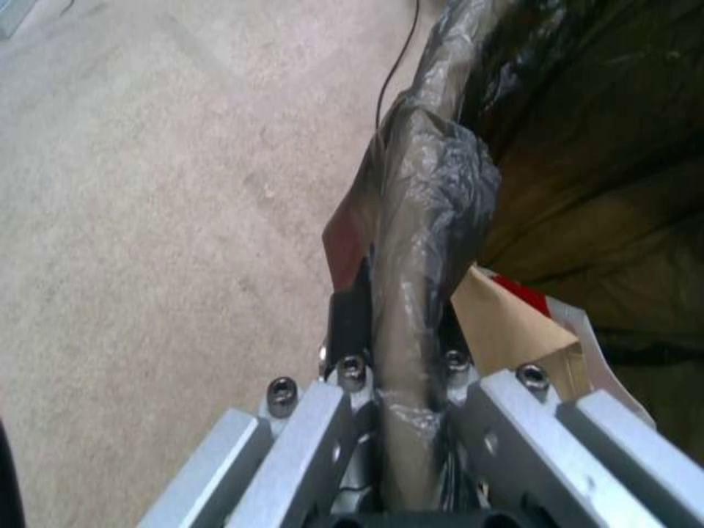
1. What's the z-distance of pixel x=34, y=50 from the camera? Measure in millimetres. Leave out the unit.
997
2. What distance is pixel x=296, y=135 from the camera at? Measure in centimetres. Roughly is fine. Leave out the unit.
73
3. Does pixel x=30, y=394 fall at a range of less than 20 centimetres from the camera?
Nope.
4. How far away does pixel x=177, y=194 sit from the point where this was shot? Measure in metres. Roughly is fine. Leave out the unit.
0.68
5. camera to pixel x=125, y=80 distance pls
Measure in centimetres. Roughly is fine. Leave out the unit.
88
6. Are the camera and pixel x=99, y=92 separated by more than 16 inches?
Yep.
